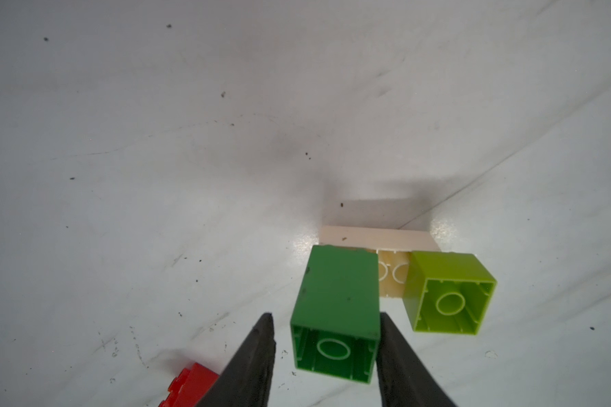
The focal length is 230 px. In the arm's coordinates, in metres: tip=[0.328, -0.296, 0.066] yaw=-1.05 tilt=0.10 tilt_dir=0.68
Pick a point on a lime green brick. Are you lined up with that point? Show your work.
Lime green brick: at (450, 283)
Spot straight below the gripper: (325, 327)
Gap right in the picture ≈ 0.057 m
Gap up in the picture ≈ 0.009 m
Picture right, in the arm's axes = (cos(yaw), sin(yaw)) = (cos(-1.05), sin(-1.05)) = (0.498, -0.867)
Picture up, in the arm's axes = (-sin(yaw), cos(yaw)) = (0.867, 0.498)
Move = gap right × picture right + gap up × picture up = 0.057 × (0.498, -0.867) + 0.009 × (0.867, 0.498) = (0.036, -0.045) m
Goal = tip + move = (0.328, -0.296) + (0.036, -0.045) = (0.364, -0.341) m
Length of the move = √(0.036² + (-0.045)²) = 0.058 m
Lined up (within 0.02 m)? 0.058 ≥ 0.02, so no
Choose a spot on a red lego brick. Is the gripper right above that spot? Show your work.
Red lego brick: at (192, 383)
Spot straight below the gripper: (325, 327)
Gap right in the picture ≈ -0.105 m
Gap up in the picture ≈ -0.110 m
Picture right, in the arm's axes = (cos(yaw), sin(yaw)) = (cos(-1.05), sin(-1.05)) = (0.498, -0.867)
Picture up, in the arm's axes = (-sin(yaw), cos(yaw)) = (0.867, 0.498)
Move = gap right × picture right + gap up × picture up = -0.105 × (0.498, -0.867) + (-0.110) × (0.867, 0.498) = (-0.148, 0.036) m
Goal = tip + move = (0.328, -0.296) + (-0.148, 0.036) = (0.180, -0.260) m
Length of the move = √((-0.148)² + 0.036²) = 0.152 m
Lined up (within 0.02 m)? 0.152 ≥ 0.02, so no
